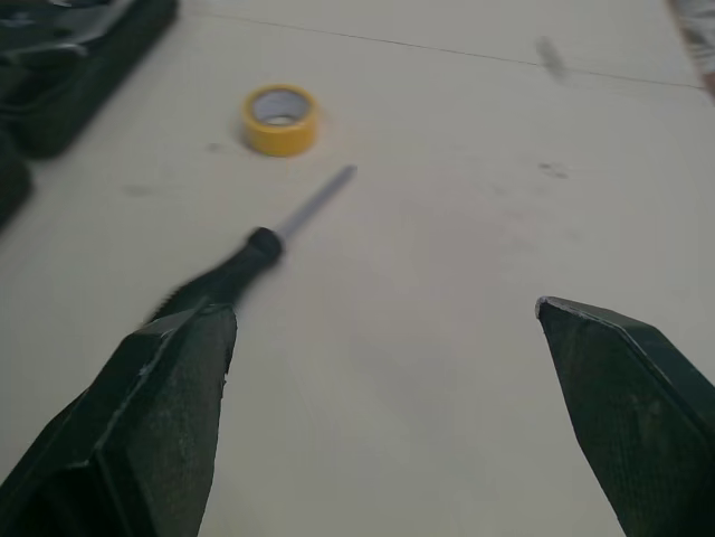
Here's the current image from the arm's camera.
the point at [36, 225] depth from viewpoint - 0.24 m
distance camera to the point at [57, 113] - 0.27 m
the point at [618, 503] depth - 0.07 m
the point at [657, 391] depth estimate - 0.06 m
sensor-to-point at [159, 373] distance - 0.07 m
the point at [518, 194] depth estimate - 0.28 m
